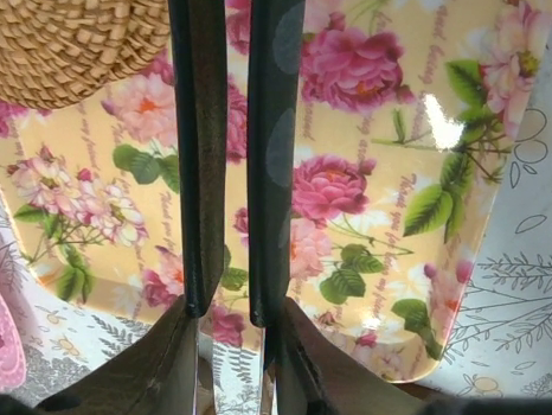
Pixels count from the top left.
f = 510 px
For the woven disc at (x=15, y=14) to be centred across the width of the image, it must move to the right.
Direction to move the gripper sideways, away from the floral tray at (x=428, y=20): left.
